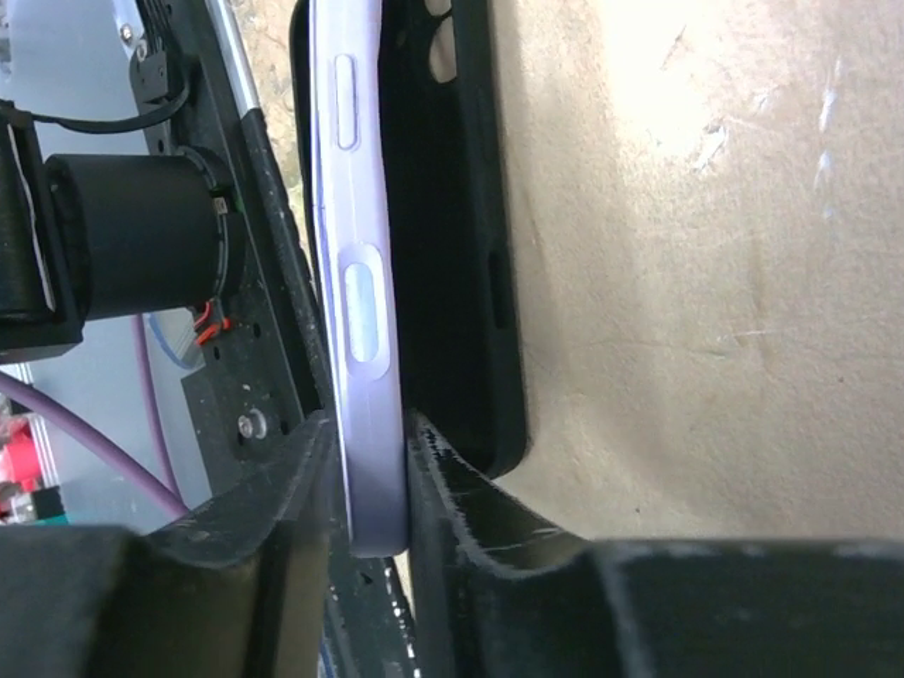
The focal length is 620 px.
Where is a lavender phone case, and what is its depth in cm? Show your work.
Position in the image: (367, 441)
Endpoints: (321, 279), (390, 275)
Apparent span = √((390 − 321)² + (279 − 275)²) = 69 px
Actual span ≈ 1.3 cm
Depth = focal length × actual span / apparent span = 620 × 1.3 / 69 = 11.7 cm
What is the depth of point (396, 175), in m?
0.180
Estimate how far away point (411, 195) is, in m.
0.177
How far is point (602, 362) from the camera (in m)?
0.144
